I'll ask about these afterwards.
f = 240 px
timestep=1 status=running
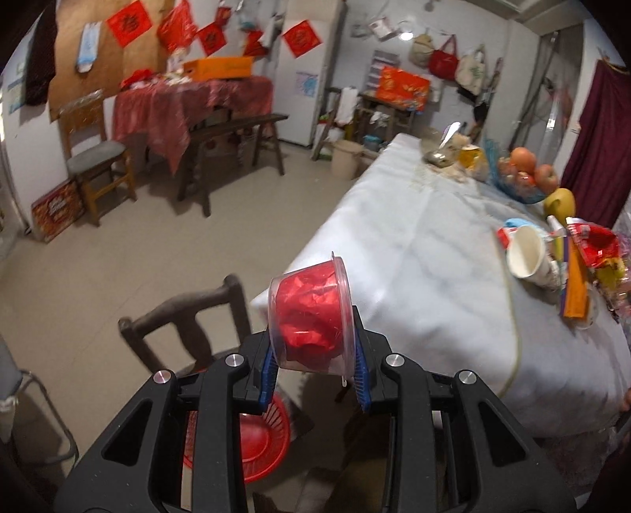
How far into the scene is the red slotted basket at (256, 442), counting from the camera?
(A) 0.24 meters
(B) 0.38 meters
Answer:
B
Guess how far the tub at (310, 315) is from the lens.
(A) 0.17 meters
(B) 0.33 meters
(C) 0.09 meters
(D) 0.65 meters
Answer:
C
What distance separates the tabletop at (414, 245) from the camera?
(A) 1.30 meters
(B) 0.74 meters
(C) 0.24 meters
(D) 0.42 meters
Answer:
C
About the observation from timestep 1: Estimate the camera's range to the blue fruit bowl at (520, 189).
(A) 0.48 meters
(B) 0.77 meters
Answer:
A
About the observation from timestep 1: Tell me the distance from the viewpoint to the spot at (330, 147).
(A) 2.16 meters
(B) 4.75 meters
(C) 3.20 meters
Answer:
A
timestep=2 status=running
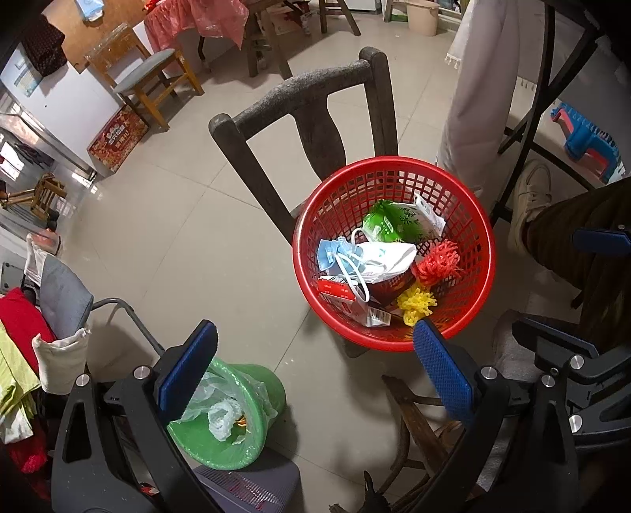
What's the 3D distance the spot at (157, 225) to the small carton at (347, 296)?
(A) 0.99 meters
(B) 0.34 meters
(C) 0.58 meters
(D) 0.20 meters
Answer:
A
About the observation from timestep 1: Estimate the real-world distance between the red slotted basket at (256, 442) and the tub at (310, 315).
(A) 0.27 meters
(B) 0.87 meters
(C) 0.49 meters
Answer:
C
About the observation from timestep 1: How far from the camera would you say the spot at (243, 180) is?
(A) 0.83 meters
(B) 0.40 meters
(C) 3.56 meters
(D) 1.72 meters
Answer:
D
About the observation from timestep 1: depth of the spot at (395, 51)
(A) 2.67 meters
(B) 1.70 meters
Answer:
B
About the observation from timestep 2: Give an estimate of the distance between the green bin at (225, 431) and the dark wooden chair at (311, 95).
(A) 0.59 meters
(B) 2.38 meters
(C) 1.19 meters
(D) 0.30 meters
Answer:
A
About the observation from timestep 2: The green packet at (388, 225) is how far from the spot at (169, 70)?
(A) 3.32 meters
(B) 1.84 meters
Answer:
B
